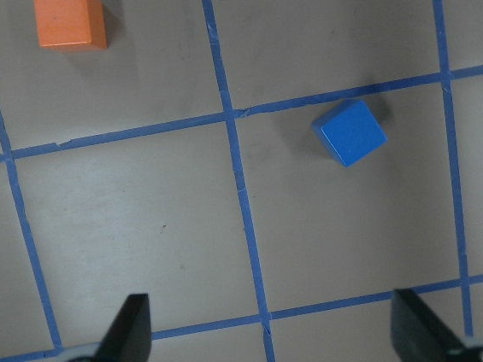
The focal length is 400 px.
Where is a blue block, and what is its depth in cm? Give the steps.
Pixel: (348, 131)
Opposite edges: (326, 147), (373, 116)
Size in pixels = sqrt((373 - 326)^2 + (147 - 116)^2) = 56 px
Real size: about 5.3 cm
Depth = focal length * real size / size in pixels = 400 * 5.3 / 56 = 37.9 cm
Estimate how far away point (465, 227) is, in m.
0.453
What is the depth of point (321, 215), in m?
0.448
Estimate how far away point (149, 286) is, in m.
0.458
